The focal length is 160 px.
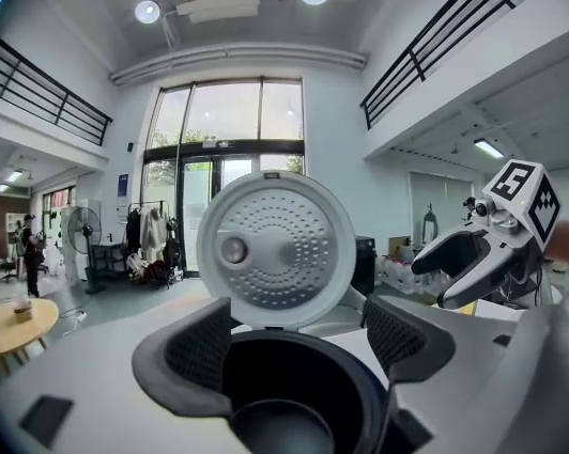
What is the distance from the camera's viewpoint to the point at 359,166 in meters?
3.264

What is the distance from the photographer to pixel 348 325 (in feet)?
3.274

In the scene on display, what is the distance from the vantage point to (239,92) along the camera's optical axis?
3359 mm

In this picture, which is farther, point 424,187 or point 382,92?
point 424,187

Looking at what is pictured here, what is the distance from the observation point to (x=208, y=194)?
11.471ft

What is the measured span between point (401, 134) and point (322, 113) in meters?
1.922

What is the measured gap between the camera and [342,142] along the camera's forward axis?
3232 millimetres

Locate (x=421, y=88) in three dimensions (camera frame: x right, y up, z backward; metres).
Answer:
(1.838, 1.929, -1.331)

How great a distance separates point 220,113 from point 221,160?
49.00 inches

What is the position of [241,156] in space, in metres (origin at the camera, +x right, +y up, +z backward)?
(-0.996, 1.579, -3.465)

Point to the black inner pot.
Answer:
[282,428]

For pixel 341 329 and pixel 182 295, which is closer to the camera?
pixel 341 329

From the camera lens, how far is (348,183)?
327.7 centimetres

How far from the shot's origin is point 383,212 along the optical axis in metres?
3.341

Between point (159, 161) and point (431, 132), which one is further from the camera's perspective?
point (159, 161)

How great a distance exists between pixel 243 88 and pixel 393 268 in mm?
5356

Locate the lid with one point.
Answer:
(276,249)

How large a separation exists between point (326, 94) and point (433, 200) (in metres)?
4.066

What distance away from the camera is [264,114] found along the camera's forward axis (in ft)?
11.218
